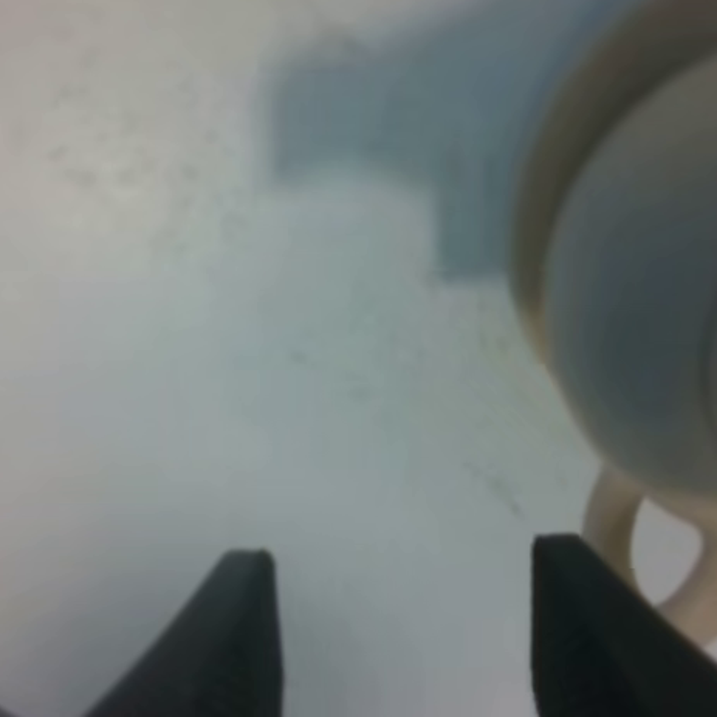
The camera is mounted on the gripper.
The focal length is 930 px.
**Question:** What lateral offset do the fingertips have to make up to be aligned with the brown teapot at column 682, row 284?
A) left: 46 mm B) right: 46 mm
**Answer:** B

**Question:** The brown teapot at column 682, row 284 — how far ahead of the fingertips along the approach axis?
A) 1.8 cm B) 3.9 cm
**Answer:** B

